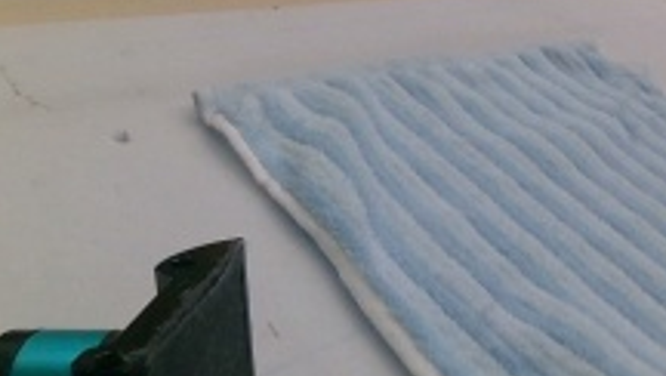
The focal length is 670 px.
Prompt: Of the two, point x=538, y=78 and point x=217, y=238, which is closest to the camera?
A) point x=217, y=238 B) point x=538, y=78
Response: A

Prompt: Of the two, point x=479, y=130 and point x=593, y=69, which is closest to the camera?
A) point x=479, y=130 B) point x=593, y=69
Response: A

Prompt: Of the two, point x=269, y=94 and point x=464, y=47, which is closest to the camera?
A) point x=269, y=94 B) point x=464, y=47
Response: A

Prompt: Estimate the real-world distance between point x=217, y=238 and point x=464, y=47.
A) 31.4 centimetres B) 21.6 centimetres
Response: B

Prompt: Distance of point x=291, y=47 from the lens?
A) 33.1 centimetres B) 7.0 centimetres C) 11.7 centimetres D) 19.7 centimetres
Response: A

Prompt: If I drew a straight line from point x=479, y=130 to point x=538, y=78, how long would it be?
A) 5.9 centimetres B) 8.3 centimetres C) 11.8 centimetres D) 4.2 centimetres
Response: B

